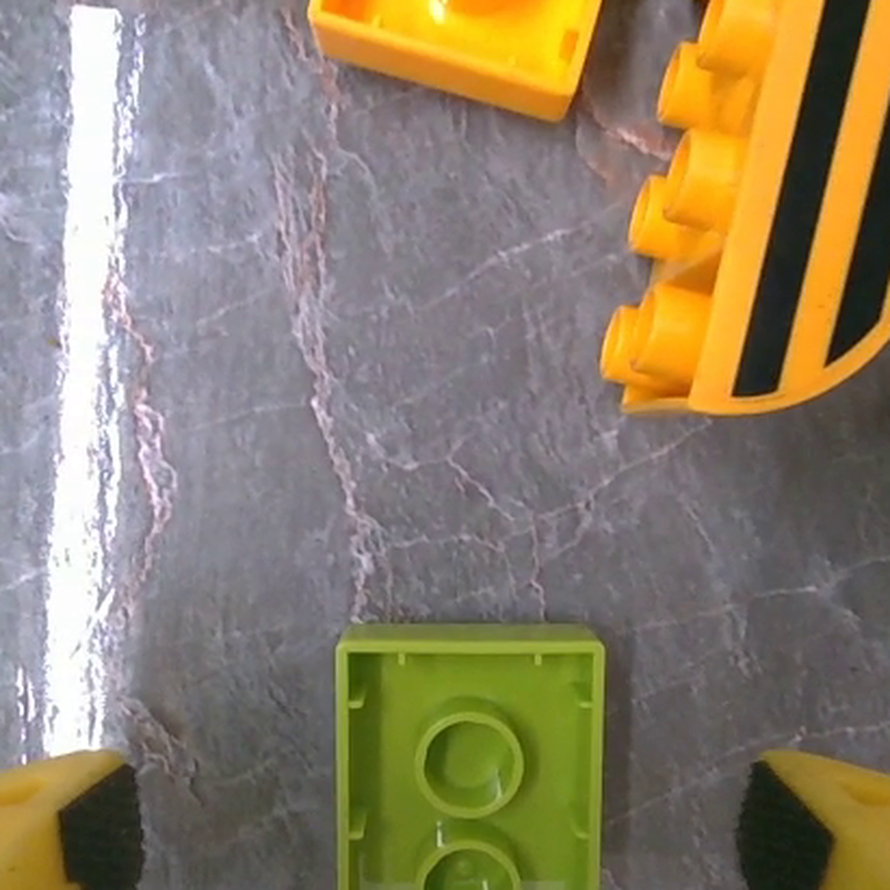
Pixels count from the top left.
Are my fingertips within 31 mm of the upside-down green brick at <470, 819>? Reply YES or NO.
YES
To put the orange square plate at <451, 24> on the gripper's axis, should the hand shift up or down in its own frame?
up
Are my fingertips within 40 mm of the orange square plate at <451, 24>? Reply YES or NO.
NO
